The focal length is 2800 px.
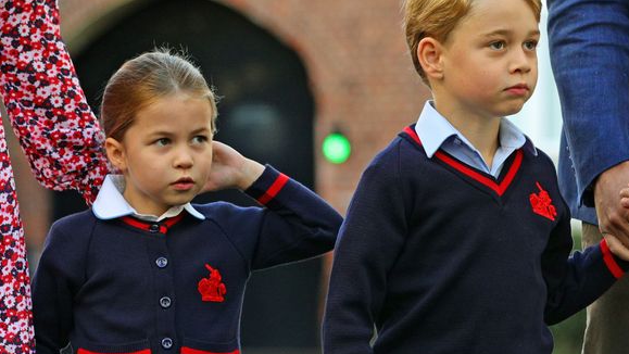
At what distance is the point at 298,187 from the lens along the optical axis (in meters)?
7.16

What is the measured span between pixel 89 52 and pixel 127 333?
61.0 feet

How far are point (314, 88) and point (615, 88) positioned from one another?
54.9 ft

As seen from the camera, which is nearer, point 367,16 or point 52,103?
point 52,103

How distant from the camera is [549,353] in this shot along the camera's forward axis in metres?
6.43

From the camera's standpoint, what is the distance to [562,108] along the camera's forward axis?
6778mm

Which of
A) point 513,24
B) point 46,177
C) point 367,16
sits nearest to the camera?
point 513,24

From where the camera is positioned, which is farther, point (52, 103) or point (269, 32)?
point (269, 32)

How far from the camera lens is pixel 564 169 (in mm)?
7160

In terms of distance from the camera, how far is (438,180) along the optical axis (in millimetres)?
6244

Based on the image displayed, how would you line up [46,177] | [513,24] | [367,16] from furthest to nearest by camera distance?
[367,16]
[46,177]
[513,24]

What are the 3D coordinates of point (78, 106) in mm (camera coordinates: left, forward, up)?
(608, 7223, 181)

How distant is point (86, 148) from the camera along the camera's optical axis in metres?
7.26

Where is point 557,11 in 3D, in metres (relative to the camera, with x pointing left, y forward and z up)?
(-0.59, 6.81, 0.40)

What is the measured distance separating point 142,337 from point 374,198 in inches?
30.5

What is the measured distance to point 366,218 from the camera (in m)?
6.17

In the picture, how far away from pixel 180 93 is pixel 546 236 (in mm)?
980

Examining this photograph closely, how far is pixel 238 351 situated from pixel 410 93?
1553cm

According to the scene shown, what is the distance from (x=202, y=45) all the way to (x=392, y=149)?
18.4 meters

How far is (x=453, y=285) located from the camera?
6201mm

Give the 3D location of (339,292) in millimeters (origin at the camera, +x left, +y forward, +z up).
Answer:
(-55, 6128, -253)

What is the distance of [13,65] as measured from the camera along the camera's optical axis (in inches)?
281

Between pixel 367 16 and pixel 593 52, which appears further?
pixel 367 16
